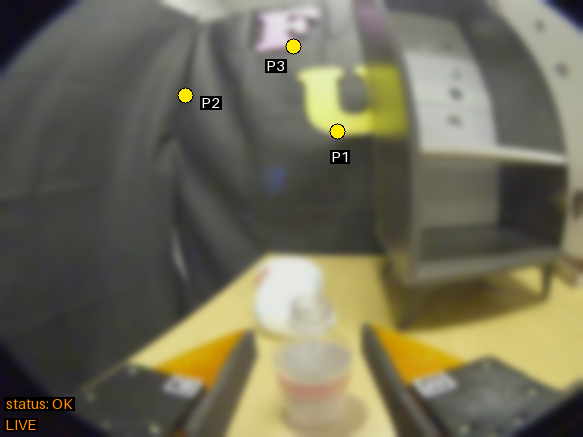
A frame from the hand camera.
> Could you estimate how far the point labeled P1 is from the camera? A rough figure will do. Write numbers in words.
Sixty-eight centimetres
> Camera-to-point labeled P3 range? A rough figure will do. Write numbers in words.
Sixty-nine centimetres
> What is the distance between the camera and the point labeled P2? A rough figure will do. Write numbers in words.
Seventy-seven centimetres
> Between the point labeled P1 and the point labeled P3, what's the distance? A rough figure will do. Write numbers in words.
Forty-seven centimetres
